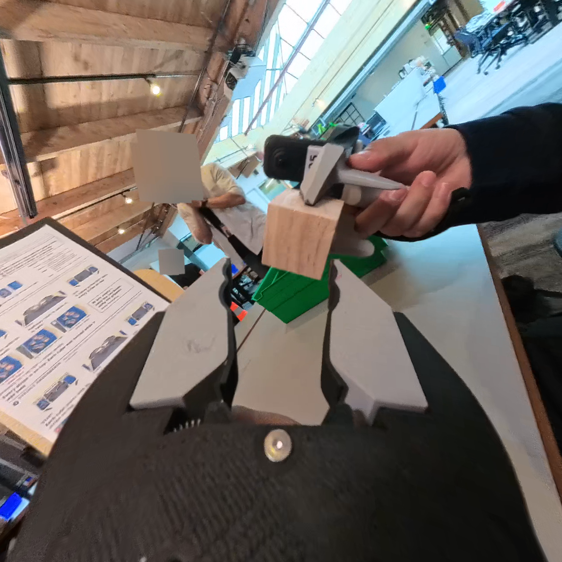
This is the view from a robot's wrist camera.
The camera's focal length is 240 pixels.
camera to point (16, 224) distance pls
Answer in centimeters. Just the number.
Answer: 322.3
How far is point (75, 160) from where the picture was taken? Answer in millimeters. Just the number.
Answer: 3423
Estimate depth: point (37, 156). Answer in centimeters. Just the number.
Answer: 257.9
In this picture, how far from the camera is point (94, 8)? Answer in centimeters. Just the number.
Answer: 222.4
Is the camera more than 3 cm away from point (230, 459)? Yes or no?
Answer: yes
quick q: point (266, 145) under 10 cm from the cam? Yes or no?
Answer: no
